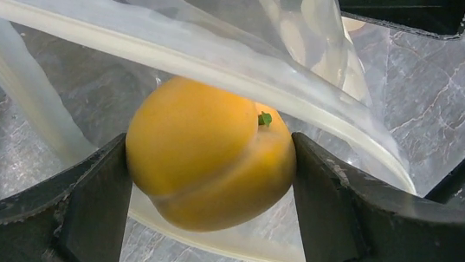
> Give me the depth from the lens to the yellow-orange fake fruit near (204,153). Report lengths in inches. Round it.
about 4 inches
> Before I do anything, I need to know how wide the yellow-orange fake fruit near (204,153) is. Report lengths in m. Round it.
about 0.06 metres
